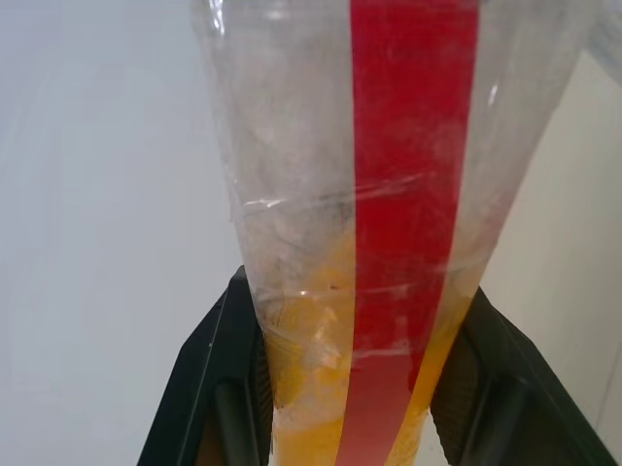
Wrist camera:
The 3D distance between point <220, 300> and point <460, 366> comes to 44 millimeters.
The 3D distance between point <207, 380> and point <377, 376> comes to 29 millimeters.
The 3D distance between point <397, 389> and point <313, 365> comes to 16 millimeters.
